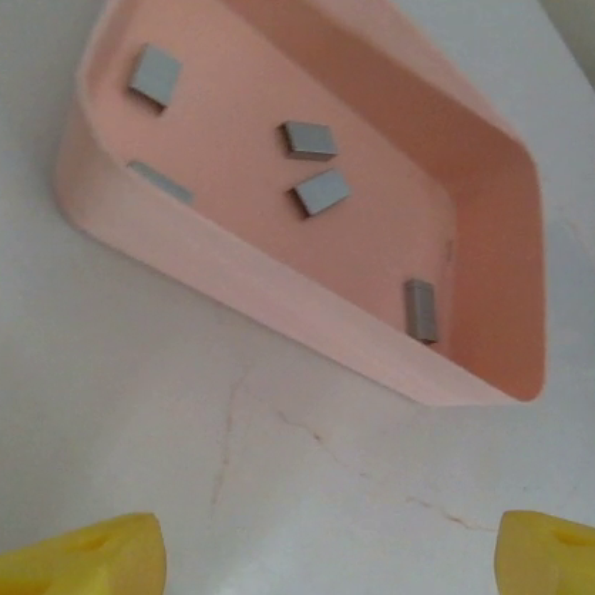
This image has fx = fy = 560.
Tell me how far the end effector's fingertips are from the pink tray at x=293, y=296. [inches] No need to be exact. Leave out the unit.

3

